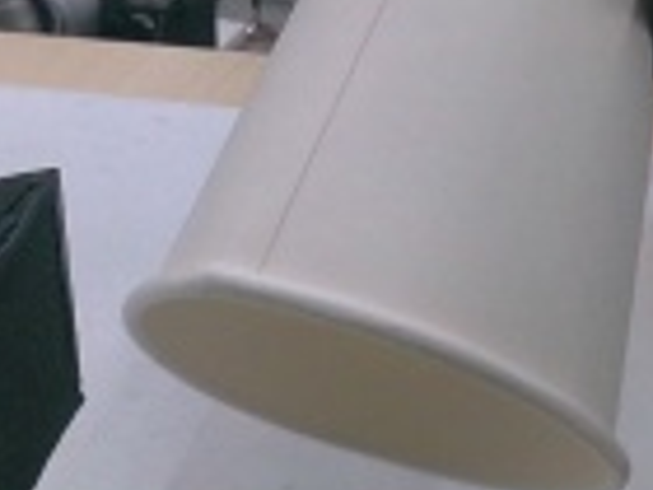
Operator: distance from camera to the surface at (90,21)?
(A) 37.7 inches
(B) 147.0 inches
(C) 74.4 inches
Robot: (C)
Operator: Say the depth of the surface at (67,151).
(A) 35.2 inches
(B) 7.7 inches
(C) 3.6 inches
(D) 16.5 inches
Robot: (D)
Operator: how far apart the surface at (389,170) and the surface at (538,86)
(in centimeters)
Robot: 2.3 centimeters
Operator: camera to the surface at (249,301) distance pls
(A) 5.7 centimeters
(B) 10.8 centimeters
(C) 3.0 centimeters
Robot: (B)
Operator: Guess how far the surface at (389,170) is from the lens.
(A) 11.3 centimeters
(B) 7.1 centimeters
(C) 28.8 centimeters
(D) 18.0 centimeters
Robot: (A)
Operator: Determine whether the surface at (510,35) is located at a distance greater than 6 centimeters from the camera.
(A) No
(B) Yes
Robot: (B)
